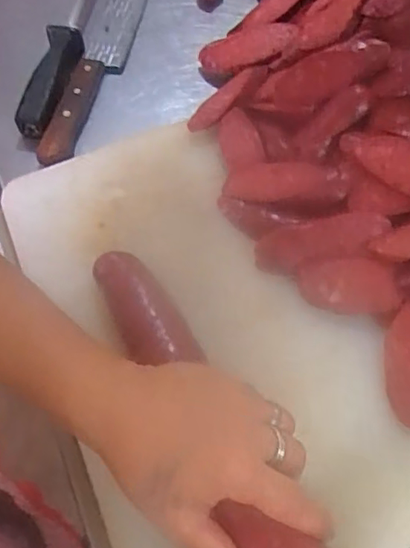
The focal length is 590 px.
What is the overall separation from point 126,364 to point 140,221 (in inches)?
6.02

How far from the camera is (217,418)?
33.0cm

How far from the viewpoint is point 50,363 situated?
1.124 feet

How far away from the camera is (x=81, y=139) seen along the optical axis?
0.53 m

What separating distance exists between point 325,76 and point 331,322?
196 mm

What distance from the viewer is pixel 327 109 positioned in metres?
0.47

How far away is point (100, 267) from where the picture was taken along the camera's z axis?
0.43 metres

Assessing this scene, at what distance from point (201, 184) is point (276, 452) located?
0.772 ft

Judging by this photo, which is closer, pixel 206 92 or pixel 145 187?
pixel 145 187

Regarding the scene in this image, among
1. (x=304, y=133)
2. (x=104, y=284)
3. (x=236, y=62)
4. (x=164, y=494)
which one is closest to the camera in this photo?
(x=164, y=494)

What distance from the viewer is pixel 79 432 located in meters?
0.33

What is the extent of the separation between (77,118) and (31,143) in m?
0.05

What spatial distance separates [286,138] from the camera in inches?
19.33

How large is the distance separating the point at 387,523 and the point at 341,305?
142mm

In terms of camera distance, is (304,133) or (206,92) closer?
(304,133)

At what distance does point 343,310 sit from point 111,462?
0.648 ft

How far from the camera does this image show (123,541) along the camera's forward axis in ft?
1.23

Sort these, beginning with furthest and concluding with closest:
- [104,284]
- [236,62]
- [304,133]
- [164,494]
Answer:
[236,62] → [304,133] → [104,284] → [164,494]

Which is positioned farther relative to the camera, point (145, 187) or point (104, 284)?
point (145, 187)

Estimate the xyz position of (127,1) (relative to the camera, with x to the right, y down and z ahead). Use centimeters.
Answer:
(-8.5, -29.9, 63.1)

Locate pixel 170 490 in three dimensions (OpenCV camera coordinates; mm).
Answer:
(-18, 110, 318)

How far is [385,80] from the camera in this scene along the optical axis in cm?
45.6

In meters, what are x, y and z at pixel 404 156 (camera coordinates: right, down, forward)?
(0.145, -0.085, 0.425)
